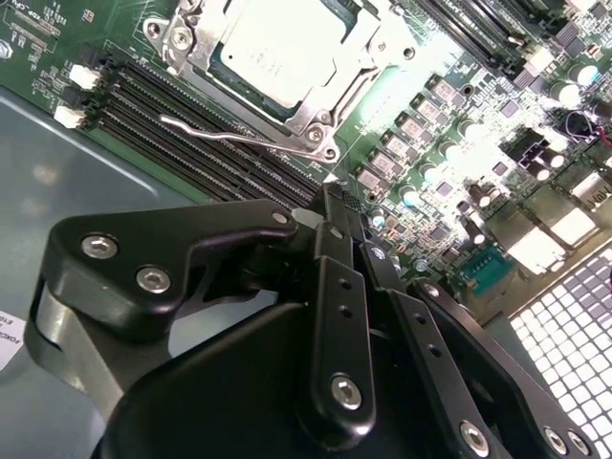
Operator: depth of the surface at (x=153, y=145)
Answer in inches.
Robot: Around 7.2 in
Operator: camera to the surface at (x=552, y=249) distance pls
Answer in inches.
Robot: Around 6.9 in
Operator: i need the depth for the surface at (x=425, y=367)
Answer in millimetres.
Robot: Around 79 mm
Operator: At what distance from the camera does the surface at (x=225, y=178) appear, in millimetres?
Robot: Around 191 mm
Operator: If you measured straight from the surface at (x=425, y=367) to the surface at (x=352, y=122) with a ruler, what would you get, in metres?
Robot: Around 0.126 m
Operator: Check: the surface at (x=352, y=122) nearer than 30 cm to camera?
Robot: Yep
